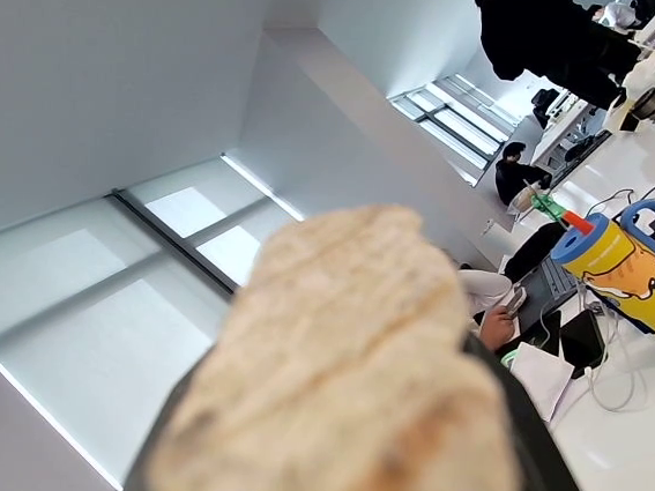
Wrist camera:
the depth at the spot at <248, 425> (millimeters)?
Approximately 55 mm.
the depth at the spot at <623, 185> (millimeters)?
Approximately 1030 mm.
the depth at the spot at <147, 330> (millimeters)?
Approximately 1958 mm.
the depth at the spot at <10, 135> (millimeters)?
Approximately 1668 mm.
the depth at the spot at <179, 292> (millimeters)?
Approximately 2178 mm.
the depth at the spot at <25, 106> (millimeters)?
Approximately 1653 mm.
